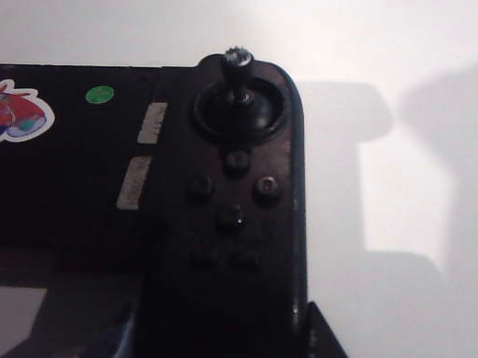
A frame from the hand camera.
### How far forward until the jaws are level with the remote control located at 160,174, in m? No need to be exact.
0.03 m.

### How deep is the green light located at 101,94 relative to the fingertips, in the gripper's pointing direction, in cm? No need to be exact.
Approximately 8 cm.

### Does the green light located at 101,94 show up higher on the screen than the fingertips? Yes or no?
Yes.

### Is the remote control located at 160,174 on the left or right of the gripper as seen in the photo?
Left, that's it.

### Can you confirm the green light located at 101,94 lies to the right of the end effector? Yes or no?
no

